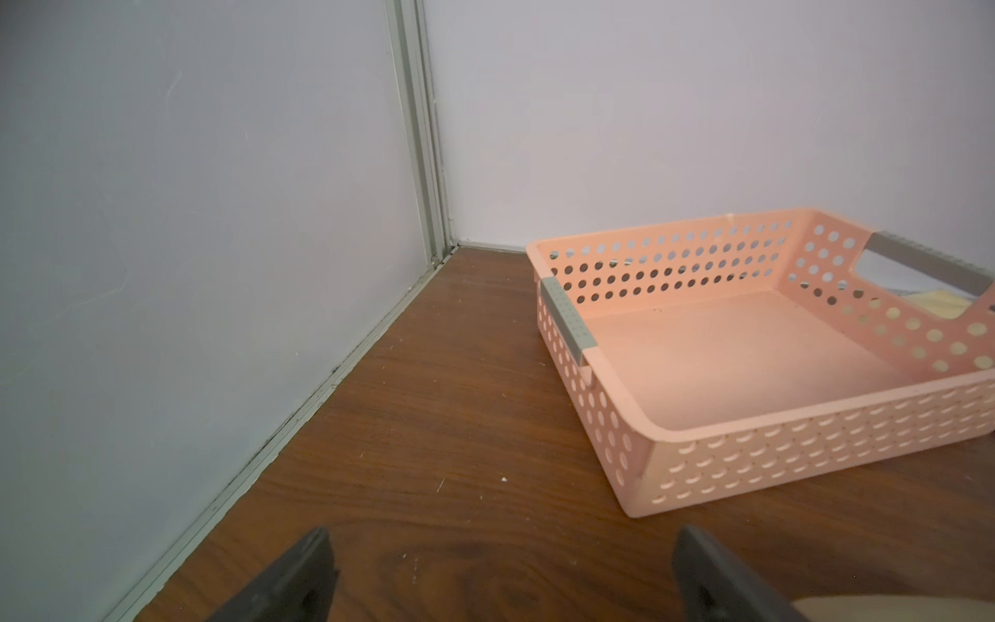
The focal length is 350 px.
What's the distance between the gripper's fingertips and the pink perforated basket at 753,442?
1: 26 cm
2: 9 cm
3: 15 cm
-> 3
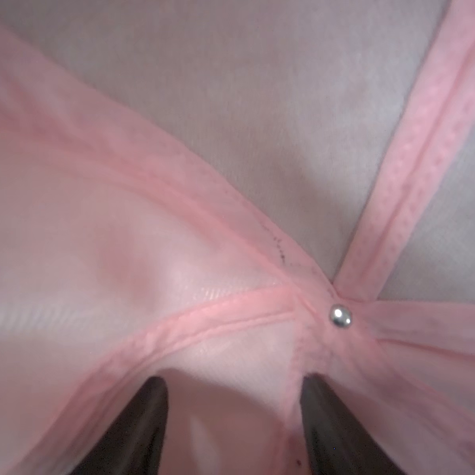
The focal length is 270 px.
What's the distance between the gripper's fingertips and the metal rivet at 341,318?
1: 1 cm
2: 5 cm
3: 3 cm
-> 2
